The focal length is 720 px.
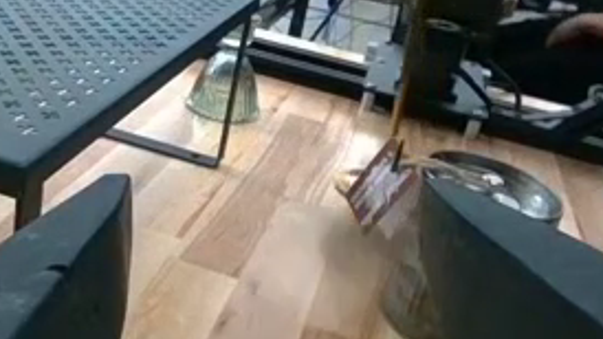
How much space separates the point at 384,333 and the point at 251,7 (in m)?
0.233

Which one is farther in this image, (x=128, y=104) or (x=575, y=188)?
(x=575, y=188)

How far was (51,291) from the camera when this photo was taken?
0.227 feet

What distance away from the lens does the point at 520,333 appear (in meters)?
0.084

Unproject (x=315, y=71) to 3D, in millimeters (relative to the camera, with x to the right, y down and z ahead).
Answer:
(14, -108, 785)

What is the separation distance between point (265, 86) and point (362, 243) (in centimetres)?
29.4

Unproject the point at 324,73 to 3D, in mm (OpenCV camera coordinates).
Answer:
(23, -106, 784)

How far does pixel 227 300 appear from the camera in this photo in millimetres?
408

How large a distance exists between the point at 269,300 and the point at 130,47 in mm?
168

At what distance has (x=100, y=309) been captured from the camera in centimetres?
8.7

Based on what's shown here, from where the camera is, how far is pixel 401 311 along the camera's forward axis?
0.422 metres

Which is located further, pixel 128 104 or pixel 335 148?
pixel 335 148

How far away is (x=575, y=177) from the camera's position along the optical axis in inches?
28.13

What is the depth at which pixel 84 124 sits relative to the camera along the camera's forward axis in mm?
254

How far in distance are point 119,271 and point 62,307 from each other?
25mm

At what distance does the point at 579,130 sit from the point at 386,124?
0.198 m

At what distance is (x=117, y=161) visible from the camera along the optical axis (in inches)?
20.58

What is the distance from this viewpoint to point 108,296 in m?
0.090

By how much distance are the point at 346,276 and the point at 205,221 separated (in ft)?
0.322

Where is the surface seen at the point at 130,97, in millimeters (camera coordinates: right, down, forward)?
(-73, -30, 297)
